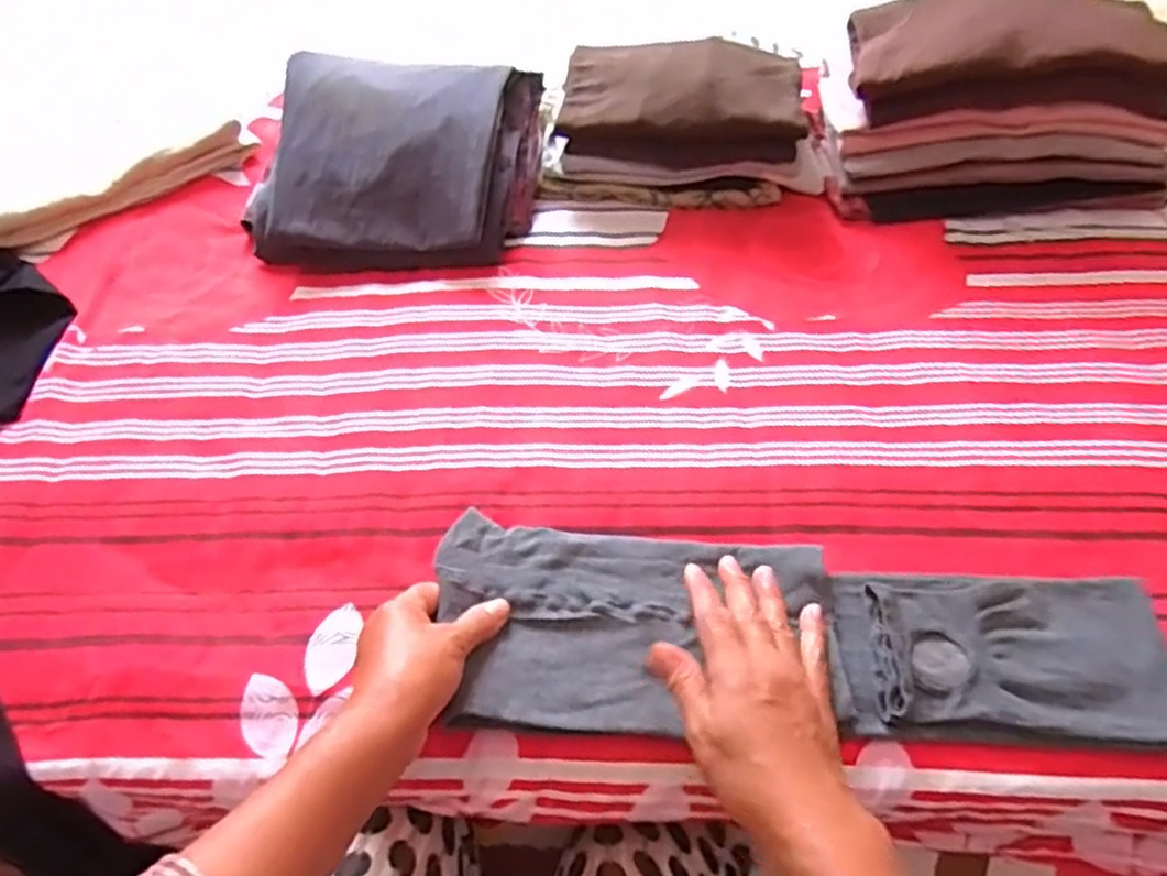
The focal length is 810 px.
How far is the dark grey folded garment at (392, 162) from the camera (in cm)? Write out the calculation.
Opposite edges: (249, 200), (534, 198)
Real size ~ 28.0 cm
Size in pixels = sqrt((534 - 249)**2 + (200 - 198)**2) = 285 px
Depth = focal length * real size / size in pixels = 810 * 28.0 / 285 = 79.6 cm
